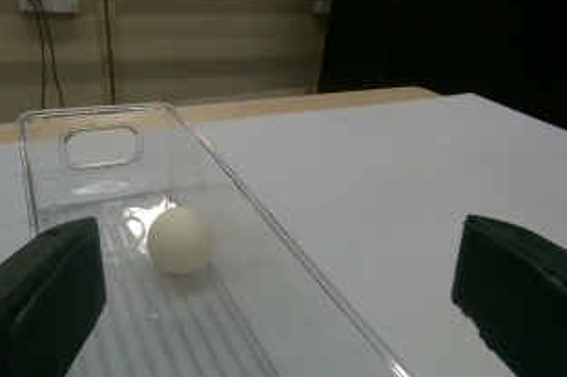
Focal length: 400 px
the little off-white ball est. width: 3.9 centimetres
